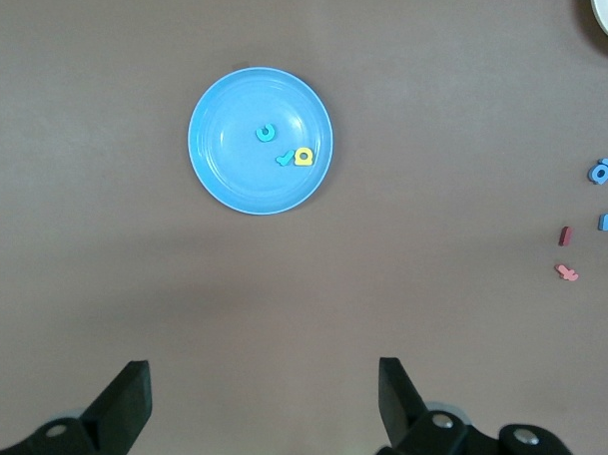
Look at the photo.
the blue plate located at (229, 168) alignment move from the gripper axis: left by 80 millimeters, up by 104 millimeters
the blue plate located at (229, 168) forward distance from tips along the gripper's pointing direction: 399 millimeters
